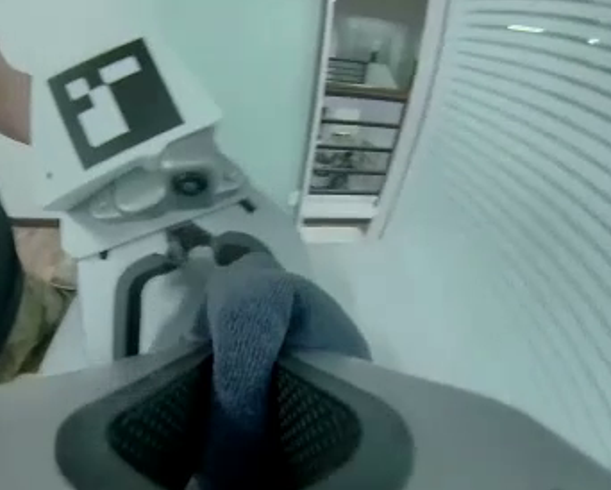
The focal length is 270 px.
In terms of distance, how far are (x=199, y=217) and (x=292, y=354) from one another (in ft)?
0.270

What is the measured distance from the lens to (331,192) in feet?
6.634

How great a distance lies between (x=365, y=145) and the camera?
181.0 cm

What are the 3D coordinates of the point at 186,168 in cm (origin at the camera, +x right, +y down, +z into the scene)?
(-5.1, -3.3, 10.4)

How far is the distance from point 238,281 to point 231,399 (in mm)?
44

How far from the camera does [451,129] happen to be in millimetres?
419

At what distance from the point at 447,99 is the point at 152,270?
506mm

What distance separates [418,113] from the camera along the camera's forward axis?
18.42 inches

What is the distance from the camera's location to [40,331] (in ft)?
0.905

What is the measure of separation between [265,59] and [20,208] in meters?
2.013

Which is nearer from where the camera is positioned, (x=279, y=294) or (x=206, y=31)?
(x=279, y=294)

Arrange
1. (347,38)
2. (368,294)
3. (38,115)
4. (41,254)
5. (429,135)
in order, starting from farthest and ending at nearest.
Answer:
(347,38), (41,254), (429,135), (368,294), (38,115)

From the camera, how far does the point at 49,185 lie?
0.079 metres

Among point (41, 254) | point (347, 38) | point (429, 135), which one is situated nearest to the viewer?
point (429, 135)

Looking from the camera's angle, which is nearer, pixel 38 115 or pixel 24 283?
pixel 38 115

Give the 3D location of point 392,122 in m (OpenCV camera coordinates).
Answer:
(0.593, -0.780, 1.657)

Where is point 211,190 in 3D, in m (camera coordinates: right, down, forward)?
(-0.044, -0.026, 0.120)

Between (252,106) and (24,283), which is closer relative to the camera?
(24,283)

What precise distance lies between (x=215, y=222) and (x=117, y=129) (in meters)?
0.067

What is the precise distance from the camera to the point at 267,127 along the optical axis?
1.246 m

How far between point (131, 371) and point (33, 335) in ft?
1.303

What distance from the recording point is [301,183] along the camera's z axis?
1.474 meters

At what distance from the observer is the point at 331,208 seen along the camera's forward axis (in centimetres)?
190.3
